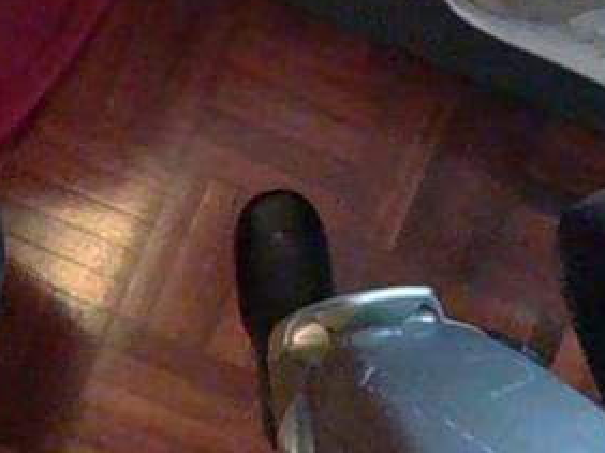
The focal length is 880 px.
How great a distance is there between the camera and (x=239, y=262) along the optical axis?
64.3 centimetres

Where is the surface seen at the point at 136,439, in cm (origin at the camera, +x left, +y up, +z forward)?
(12.8, -16.1, 64.9)

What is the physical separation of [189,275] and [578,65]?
1.074 feet

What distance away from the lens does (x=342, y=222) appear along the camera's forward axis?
0.655 meters

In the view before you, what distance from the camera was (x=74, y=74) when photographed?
634 mm

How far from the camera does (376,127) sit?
0.655 metres

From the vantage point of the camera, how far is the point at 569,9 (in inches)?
15.59

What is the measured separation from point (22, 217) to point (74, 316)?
0.280 feet

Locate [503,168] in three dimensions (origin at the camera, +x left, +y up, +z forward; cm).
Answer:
(-14.9, 4.4, 66.2)

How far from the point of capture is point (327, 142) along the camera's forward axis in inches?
25.69

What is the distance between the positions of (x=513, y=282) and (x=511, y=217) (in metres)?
0.048

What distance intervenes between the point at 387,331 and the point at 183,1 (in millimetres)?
394

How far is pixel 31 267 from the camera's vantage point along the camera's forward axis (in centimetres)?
64.1

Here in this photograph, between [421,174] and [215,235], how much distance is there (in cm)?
16.3

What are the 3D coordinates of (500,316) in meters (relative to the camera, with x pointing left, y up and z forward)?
(-0.146, -0.067, 0.665)

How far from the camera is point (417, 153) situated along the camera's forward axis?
65.8cm

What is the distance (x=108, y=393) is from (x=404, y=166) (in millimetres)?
283

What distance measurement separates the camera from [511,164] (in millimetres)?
663
